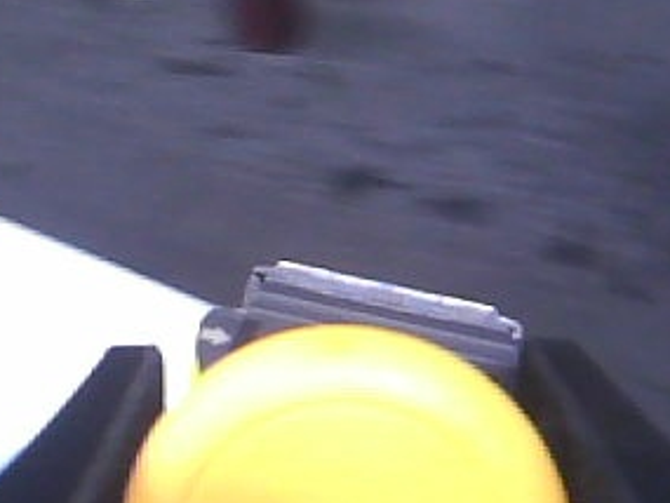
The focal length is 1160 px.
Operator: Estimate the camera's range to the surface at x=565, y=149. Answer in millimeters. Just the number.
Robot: 409
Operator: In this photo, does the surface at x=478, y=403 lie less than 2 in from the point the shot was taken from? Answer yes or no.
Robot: no
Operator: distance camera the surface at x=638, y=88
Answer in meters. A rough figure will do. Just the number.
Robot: 0.43
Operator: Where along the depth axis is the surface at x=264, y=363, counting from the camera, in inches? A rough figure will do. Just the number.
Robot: 4
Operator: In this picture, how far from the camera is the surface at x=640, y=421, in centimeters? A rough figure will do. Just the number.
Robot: 10
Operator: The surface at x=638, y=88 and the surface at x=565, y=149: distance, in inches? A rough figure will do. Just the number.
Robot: 2
